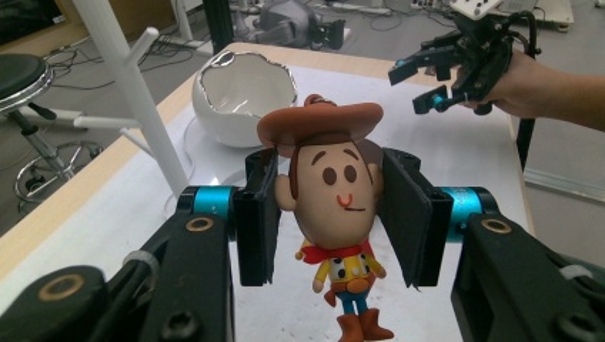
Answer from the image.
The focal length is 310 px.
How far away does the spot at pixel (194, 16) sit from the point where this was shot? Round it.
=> ~242 centimeters
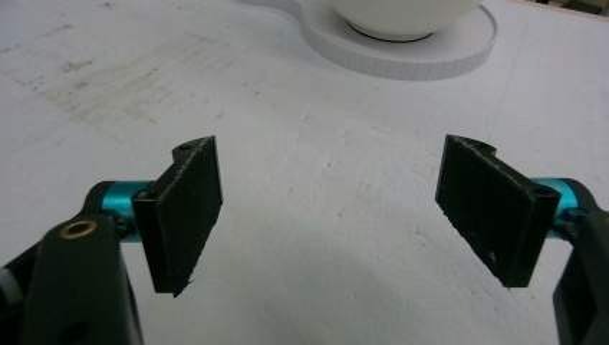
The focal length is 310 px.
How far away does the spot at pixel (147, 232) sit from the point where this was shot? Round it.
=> ~7 centimeters
